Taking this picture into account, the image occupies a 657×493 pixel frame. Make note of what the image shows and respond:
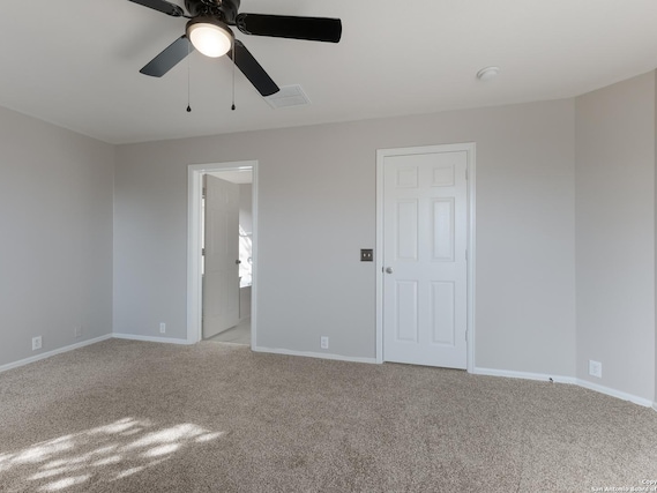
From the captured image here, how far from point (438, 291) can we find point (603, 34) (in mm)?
2124

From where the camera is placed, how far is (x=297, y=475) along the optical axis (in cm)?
167

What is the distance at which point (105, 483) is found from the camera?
159cm

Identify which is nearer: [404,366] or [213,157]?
[404,366]

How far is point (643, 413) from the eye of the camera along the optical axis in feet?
7.62

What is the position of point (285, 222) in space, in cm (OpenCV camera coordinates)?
(-46, -26, 350)

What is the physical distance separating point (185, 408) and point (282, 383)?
2.53ft

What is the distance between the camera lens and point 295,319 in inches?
137

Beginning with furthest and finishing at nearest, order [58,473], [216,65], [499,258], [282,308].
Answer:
1. [282,308]
2. [499,258]
3. [216,65]
4. [58,473]

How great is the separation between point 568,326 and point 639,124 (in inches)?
64.4

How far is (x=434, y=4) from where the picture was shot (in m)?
1.76

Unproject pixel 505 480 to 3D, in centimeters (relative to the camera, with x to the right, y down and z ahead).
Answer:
(88, 117, 166)

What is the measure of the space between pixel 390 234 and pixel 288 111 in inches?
60.6

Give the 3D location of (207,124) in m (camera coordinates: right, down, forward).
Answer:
(-1.28, -1.29, 3.43)

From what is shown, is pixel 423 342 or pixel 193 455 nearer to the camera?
pixel 193 455

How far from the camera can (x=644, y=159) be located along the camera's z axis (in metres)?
2.45

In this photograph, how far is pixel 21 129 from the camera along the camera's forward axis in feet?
10.1

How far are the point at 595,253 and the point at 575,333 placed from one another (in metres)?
0.69

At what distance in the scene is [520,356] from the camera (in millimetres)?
2938

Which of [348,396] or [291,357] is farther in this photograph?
[291,357]

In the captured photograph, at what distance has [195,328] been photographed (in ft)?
12.6

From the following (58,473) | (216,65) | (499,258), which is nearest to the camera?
(58,473)

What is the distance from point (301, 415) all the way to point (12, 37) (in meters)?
3.03
